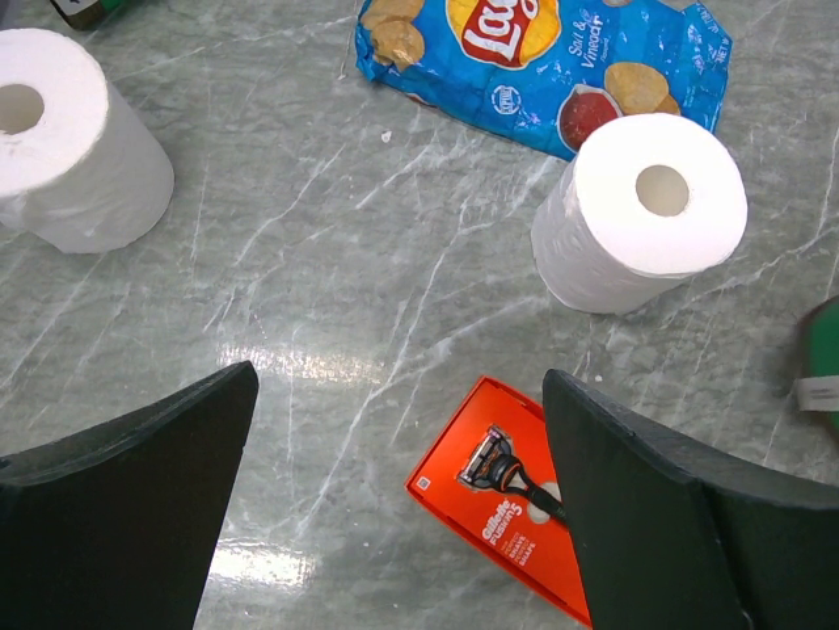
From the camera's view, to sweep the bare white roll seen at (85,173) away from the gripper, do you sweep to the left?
Yes
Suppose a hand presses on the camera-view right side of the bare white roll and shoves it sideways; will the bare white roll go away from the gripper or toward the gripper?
Away from the gripper
